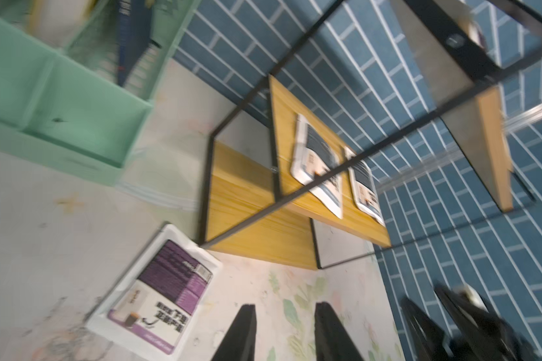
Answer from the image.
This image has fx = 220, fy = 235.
What's the camera's distance to the green organizer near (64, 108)? [millimeters] Roughly is fine.
Answer:
242 mm
Horizontally speaking, is the purple pouch right of the tool tip? True or false?
Answer:
false
Which direction, left or right, aligns the end effector with the green organizer?
Answer:
left
